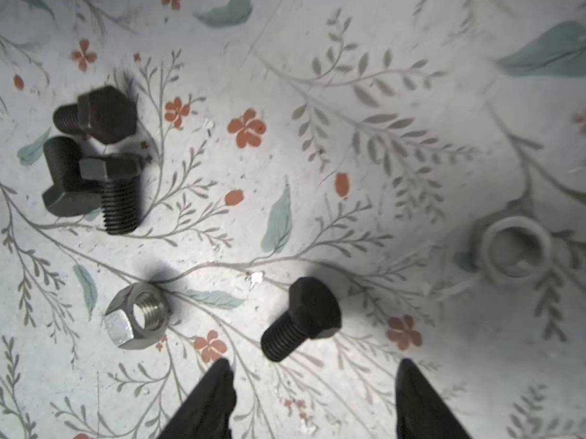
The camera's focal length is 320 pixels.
### Forward gap along the tool axis between gripper tips and the black screw at <309, 320>?
Options: 2.3 cm | 10.6 cm | 22.5 cm | 5.0 cm
2.3 cm

### What's the lateral misalignment of the silver nut at <147, 308> relative to the jaws?
Options: left: 7.3 cm | right: 7.3 cm
left: 7.3 cm

### Where do I need to move, side to side and up and down, to be pointing at the stowed screw at <112, 171>?
Options: left: 8.3 cm, then down: 3.4 cm | left: 8.3 cm, then up: 3.4 cm | right: 8.3 cm, then up: 3.4 cm | right: 8.3 cm, then down: 3.4 cm
left: 8.3 cm, then up: 3.4 cm

### If the end effector travels 3 cm straight along where it's pointed, does it stop short of the silver nut at <147, 308>?
Options: Yes | No
Yes

### Estimate how much forward motion is left before the fingertips draw even with the stowed screw at <112, 171>.
Options: 3.8 cm | 6.5 cm
6.5 cm

